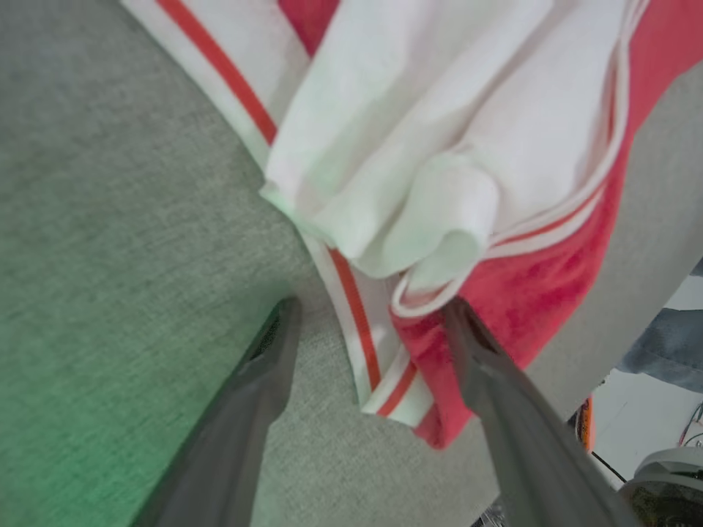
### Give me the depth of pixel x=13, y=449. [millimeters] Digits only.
85

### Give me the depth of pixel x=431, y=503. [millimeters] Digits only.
154

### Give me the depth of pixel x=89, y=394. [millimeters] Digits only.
88

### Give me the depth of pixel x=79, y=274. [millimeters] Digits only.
81

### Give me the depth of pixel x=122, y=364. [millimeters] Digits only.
88

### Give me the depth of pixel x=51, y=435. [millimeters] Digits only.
87

